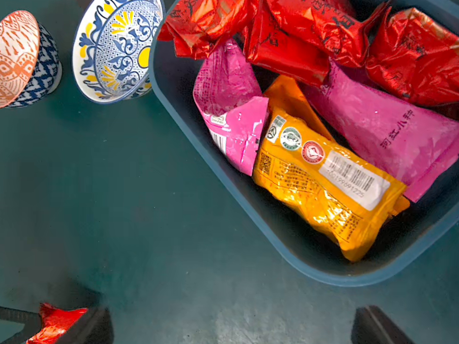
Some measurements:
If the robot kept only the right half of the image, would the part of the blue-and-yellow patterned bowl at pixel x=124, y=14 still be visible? no
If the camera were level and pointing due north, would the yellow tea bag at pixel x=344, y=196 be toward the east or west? east
